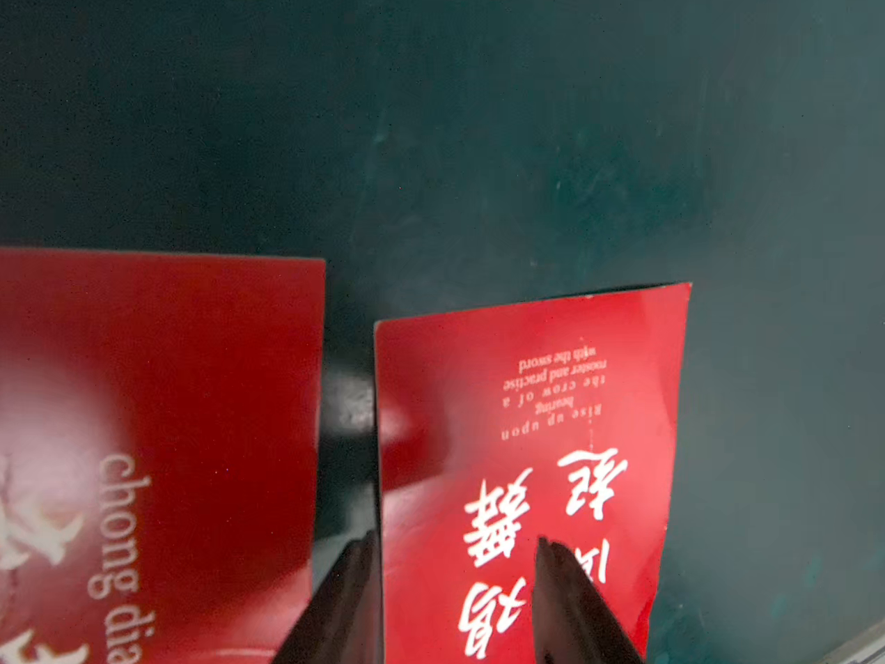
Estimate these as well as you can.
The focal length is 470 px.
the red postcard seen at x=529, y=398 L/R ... right
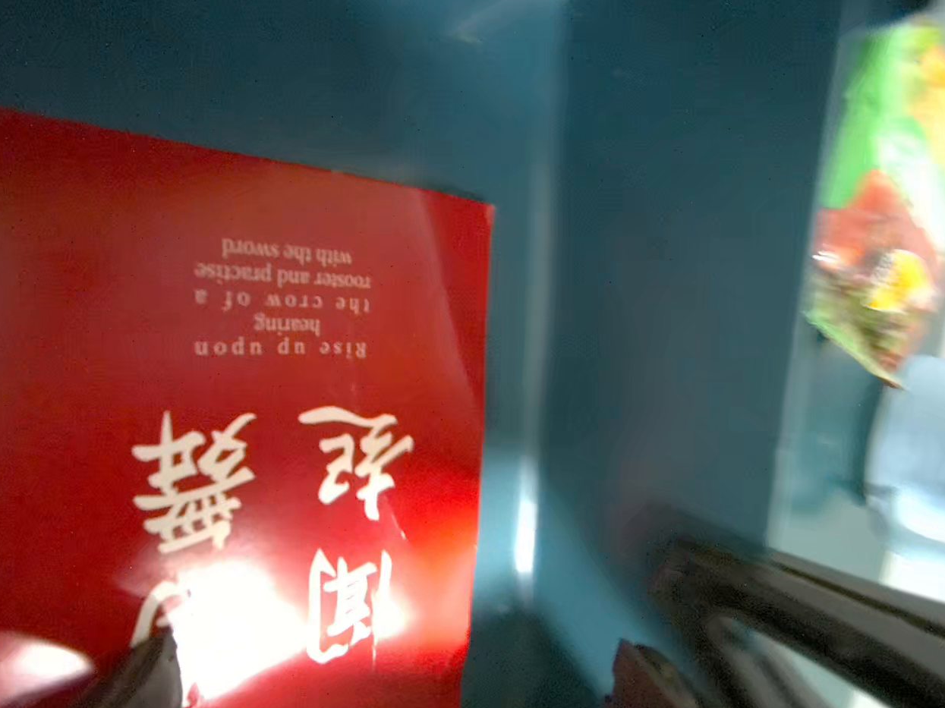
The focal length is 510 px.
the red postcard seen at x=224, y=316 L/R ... left
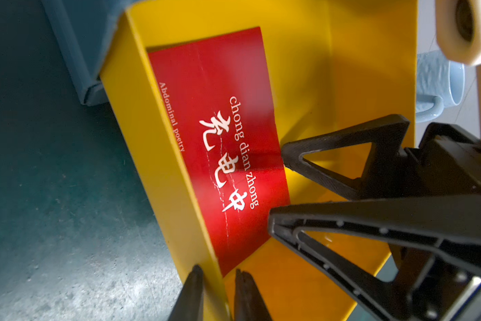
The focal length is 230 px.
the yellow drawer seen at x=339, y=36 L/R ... right
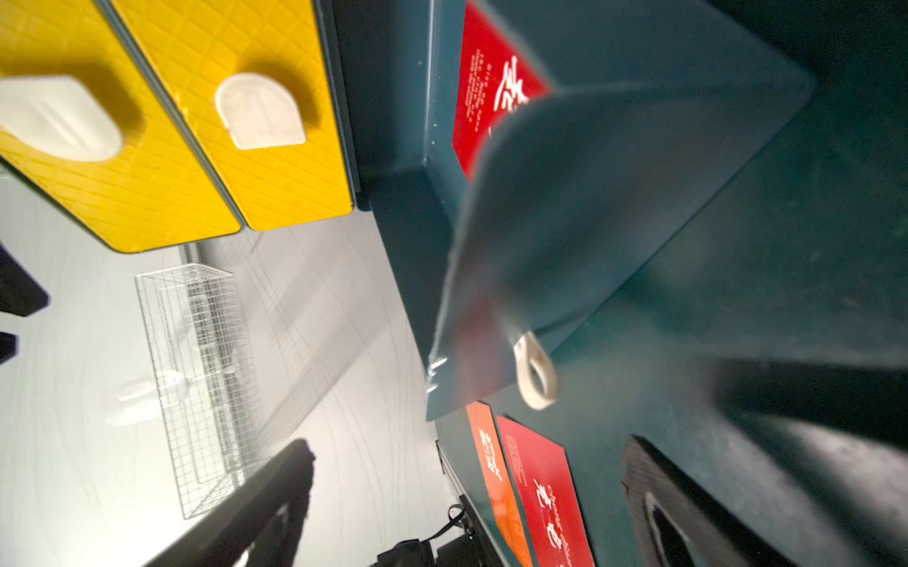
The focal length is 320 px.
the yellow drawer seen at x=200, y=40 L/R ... left
